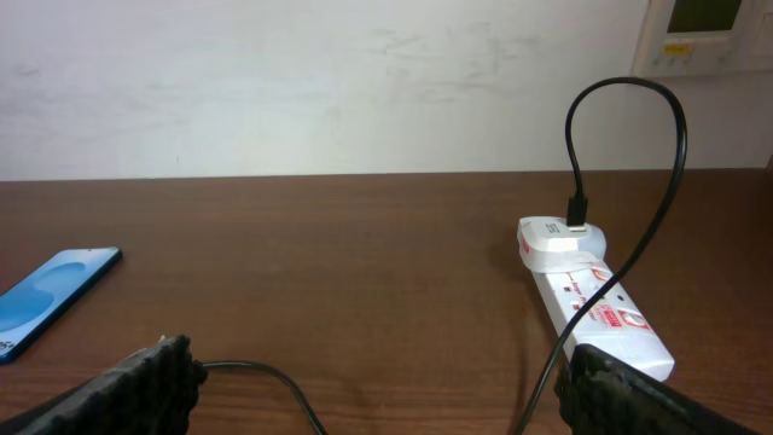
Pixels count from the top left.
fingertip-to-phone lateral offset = left by 331 mm
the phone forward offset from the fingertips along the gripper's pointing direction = 230 mm
